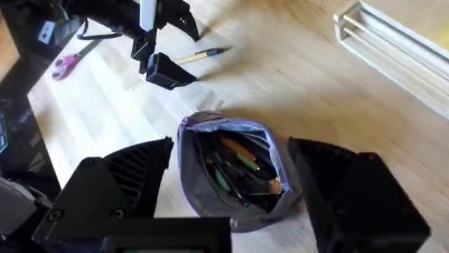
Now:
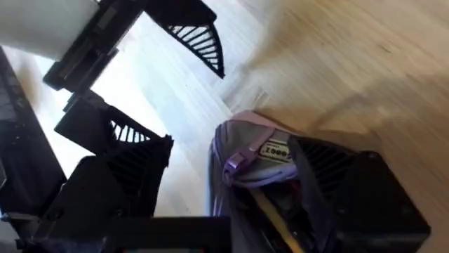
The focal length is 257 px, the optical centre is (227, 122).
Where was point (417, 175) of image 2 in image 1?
[300, 131]
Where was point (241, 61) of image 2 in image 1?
[210, 87]
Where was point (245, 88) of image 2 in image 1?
[211, 101]
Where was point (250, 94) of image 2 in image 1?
[214, 104]
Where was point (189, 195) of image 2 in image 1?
[170, 178]
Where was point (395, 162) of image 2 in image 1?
[290, 127]
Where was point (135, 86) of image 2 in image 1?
[138, 111]
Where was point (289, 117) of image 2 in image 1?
[236, 113]
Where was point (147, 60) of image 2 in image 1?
[150, 94]
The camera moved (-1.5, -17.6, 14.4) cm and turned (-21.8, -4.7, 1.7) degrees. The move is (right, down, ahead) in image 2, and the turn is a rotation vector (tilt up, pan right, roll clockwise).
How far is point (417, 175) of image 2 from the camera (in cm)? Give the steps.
Match in image 1: (300, 131)
Lens distortion: small
With the camera's turn undone = (300, 131) rotated by (21.8, 4.7, -1.7) degrees = (328, 25)
Shift in y = 25 - 175 = -150 px
Pixels from centre = 25 - 122 = -97 px
Depth = (focal length * move down - pixels from centre * move ahead) / shift = (257 * (-17.6) - (-97) * 14.4) / (-150) = (-4523.2 - (-1396.8)) / (-150) = -3126.4 / (-150) = 20.8 cm
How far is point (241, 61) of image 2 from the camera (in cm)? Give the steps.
Match in image 1: (210, 87)
Lens distortion: small
With the camera's turn undone = (210, 87) rotated by (21.8, 4.7, -1.7) degrees = (228, -23)
Shift in y = -23 - 61 = -84 px
Pixels from centre = -23 - 122 = -145 px
Depth = (focal length * move down - pixels from centre * move ahead) / shift = (257 * (-17.6) - (-145) * 14.4) / (-84) = (-4523.2 - (-2088)) / (-84) = -2435.2 / (-84) = 29.0 cm
